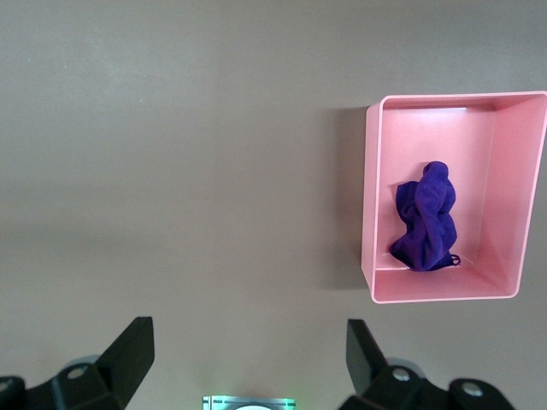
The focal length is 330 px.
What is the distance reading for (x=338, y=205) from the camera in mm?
595

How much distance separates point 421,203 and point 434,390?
47.9 cm

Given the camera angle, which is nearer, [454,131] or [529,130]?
[529,130]

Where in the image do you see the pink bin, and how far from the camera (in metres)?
(369, 196), 0.542 metres

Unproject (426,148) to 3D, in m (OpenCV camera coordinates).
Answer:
(0.262, -0.101, 0.570)

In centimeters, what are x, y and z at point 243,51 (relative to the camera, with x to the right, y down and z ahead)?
(-5.2, -24.9, 53.0)

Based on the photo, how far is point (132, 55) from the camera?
53.0 centimetres

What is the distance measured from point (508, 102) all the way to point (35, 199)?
807 mm

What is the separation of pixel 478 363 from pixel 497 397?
742mm

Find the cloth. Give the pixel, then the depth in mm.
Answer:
(427, 218), 536 mm

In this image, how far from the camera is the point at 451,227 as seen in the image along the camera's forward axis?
580mm

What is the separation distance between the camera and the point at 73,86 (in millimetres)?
540

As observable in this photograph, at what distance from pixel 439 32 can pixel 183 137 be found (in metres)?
0.452

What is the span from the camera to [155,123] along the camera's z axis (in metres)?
0.556

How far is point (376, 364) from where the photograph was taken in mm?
114

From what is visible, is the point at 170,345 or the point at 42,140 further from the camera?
the point at 170,345

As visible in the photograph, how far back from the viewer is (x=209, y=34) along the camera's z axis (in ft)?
1.716

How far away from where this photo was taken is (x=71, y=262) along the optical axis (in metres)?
0.617

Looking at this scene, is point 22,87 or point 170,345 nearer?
point 22,87
